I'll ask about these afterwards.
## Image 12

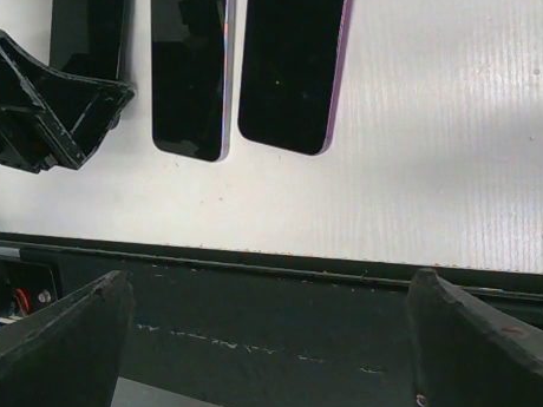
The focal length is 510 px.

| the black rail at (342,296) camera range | 360 millimetres |
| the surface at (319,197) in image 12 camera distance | 351 millimetres |
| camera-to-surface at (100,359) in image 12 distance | 123 millimetres |
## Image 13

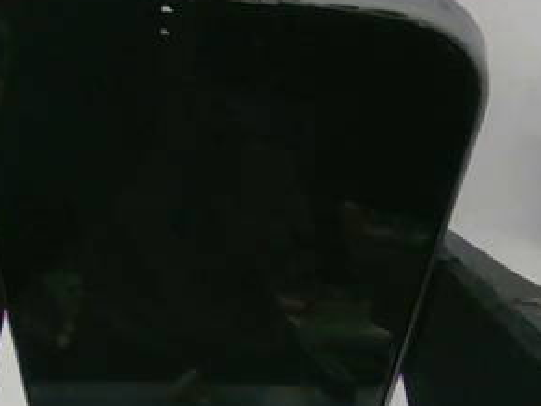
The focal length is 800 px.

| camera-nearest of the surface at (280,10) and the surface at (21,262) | The surface at (280,10) |
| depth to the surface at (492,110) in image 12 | 282 millimetres |
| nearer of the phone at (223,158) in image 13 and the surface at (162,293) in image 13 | The phone at (223,158) in image 13 |
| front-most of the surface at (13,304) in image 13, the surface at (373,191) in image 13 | The surface at (373,191) in image 13 |
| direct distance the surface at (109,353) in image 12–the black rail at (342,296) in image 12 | 249 millimetres |
